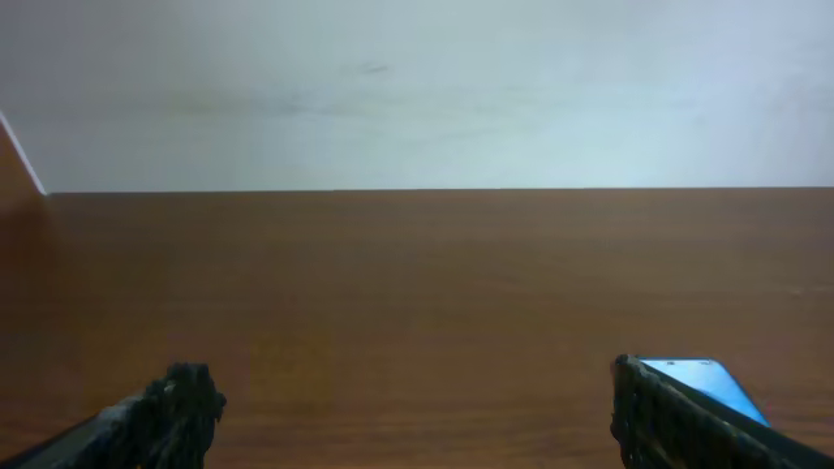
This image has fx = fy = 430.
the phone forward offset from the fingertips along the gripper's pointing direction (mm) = 159
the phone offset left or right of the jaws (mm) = 206 to the right
